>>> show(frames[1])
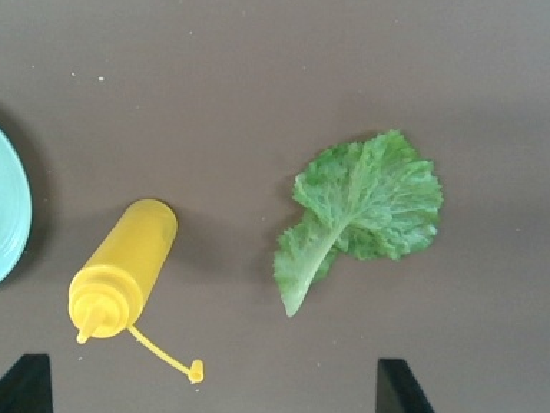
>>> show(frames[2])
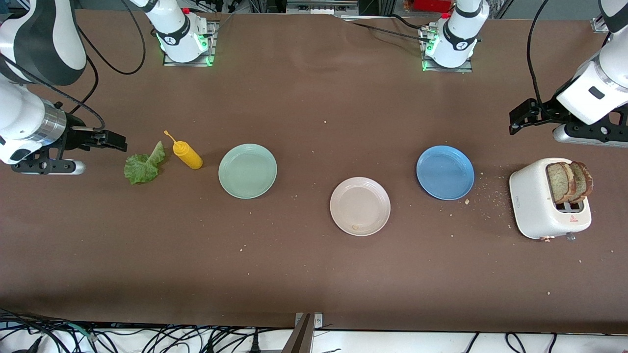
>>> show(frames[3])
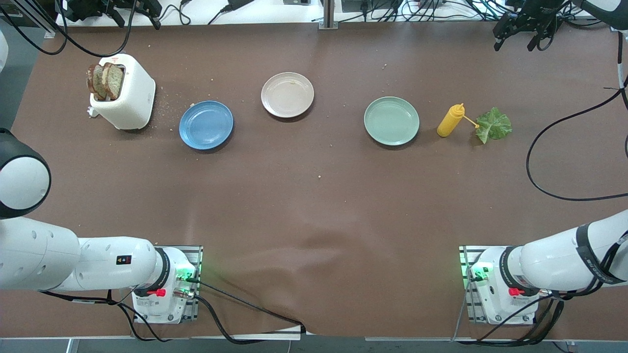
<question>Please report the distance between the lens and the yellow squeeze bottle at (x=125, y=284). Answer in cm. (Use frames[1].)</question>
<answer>Approx. 34.1 cm</answer>
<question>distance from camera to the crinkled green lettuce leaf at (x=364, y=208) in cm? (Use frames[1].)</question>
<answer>Approx. 45.7 cm</answer>
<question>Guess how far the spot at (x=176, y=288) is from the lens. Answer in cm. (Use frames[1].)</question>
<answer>Approx. 50.2 cm</answer>
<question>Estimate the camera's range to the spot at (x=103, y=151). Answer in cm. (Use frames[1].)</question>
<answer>Approx. 45.6 cm</answer>
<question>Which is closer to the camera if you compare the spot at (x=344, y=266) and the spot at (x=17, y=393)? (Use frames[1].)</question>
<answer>The spot at (x=17, y=393)</answer>
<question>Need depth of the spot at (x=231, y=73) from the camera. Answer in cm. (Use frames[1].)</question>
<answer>Approx. 43.6 cm</answer>
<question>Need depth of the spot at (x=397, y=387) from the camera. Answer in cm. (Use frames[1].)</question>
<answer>Approx. 13.3 cm</answer>
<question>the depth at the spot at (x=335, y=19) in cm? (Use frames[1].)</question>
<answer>Approx. 42.2 cm</answer>
